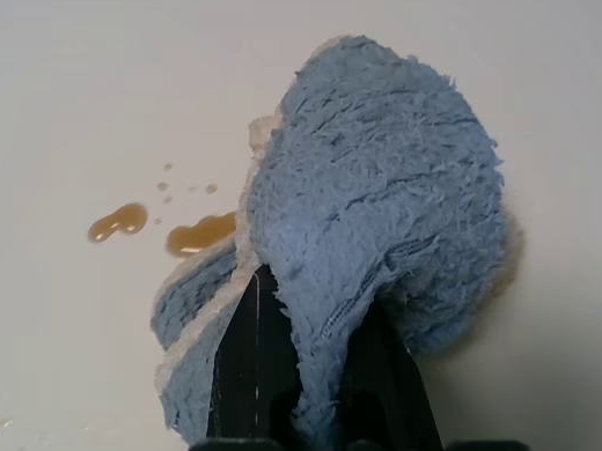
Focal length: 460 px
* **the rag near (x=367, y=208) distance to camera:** 3.6 in.
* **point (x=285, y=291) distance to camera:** 3.5 in.
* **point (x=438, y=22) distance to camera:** 7.6 in.
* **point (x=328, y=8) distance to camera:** 8.2 in.
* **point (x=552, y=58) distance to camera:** 6.8 in.
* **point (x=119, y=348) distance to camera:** 5.4 in.
